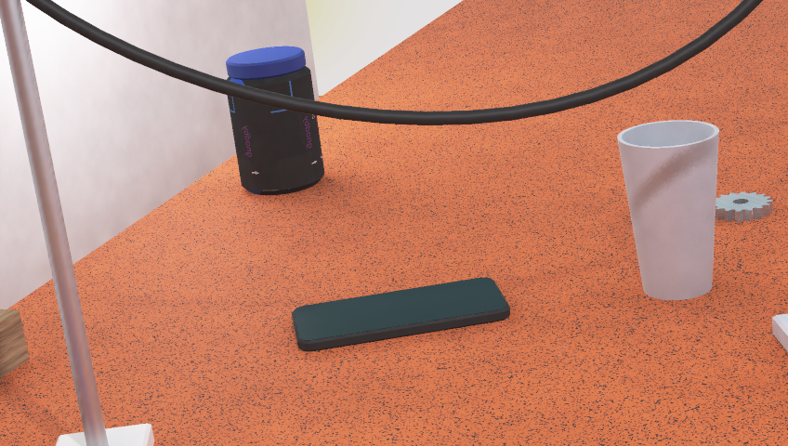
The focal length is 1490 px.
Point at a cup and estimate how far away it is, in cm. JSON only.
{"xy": [672, 203], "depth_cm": 98.1}
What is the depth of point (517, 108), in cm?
81.1
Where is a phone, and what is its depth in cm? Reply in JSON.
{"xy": [399, 314], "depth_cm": 102.3}
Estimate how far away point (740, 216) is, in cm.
114.1
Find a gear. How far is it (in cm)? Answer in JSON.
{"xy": [742, 206], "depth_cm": 114.9}
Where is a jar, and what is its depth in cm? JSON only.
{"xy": [273, 133], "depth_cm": 133.9}
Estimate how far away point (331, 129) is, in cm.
157.3
